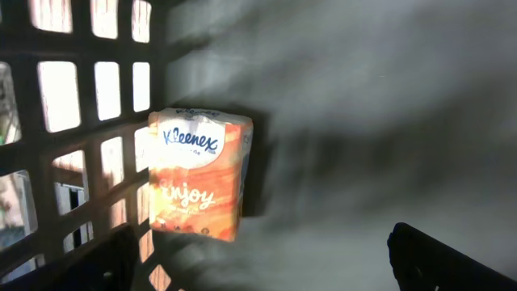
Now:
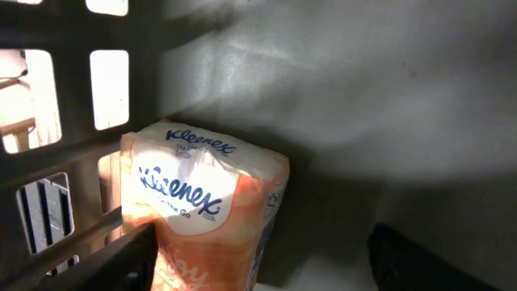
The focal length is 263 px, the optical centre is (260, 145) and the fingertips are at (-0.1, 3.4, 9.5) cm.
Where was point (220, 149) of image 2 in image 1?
[211, 114]
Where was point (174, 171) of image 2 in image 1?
[187, 128]
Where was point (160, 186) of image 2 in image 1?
[179, 139]
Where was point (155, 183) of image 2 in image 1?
[175, 138]
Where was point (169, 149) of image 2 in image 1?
[181, 117]
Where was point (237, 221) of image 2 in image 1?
[228, 151]
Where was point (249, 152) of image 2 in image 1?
[227, 116]
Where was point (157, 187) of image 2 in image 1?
[177, 140]
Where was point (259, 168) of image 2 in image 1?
[236, 120]
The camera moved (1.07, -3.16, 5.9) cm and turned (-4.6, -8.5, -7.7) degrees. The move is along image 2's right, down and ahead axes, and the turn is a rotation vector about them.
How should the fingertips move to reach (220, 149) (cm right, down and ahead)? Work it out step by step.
Match in image 1: (211, 114)
Lens distortion: small
Corrected for the turn = (211, 114) rotated by (4.6, 8.5, 7.7) degrees = (256, 89)
Shift in y = 89 − 149 = -60 px
Pixels from centre = 89 − 145 = -56 px
Depth = (focal length × move down − pixels from centre × move ahead) / shift = (263 × (-3.16) − (-56) × 5.9) / (-60) = (-831.08 − (-330.4)) / (-60) = -500.68 / (-60) = 8.3 cm
Right of the camera = (x − centre x) × depth / focal length = (220 − 260) × 8.3 / 263 = -1.3 cm
Down from the camera = (y − centre y) × depth / focal length = (149 − 145) × 8.3 / 263 = 0.1 cm
Offset = (right, down, depth) − fingertips = (-1.3, 0.1, 8.3) − (-0.1, 3.4, 9.5) = (-1.2, -3.3, -1.2) cm
Would the fingertips close on that exact spot? no
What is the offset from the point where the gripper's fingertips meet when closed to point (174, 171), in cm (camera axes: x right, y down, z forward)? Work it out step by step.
Match in image 1: (187, 128)
Lens distortion: small
Corrected for the turn = (187, 128) rotated by (4.6, 8.5, 7.7) degrees = (231, 101)
Shift in y = 101 − 171 = -70 px
Pixels from centre = 101 − 145 = -44 px
Depth = (focal length × move down − pixels from centre × move ahead) / shift = (263 × (-3.16) − (-44) × 5.9) / (-70) = (-831.08 − (-259.6)) / (-70) = -571.48 / (-70) = 8.2 cm
Right of the camera = (x − centre x) × depth / focal length = (174 − 260) × 8.2 / 263 = -2.7 cm
Down from the camera = (y − centre y) × depth / focal length = (171 − 145) × 8.2 / 263 = 0.8 cm
Offset = (right, down, depth) − fingertips = (-2.7, 0.8, 8.2) − (-0.1, 3.4, 9.5) = (-2.6, -2.6, -1.3) cm
Would the fingertips close on that exact spot? no
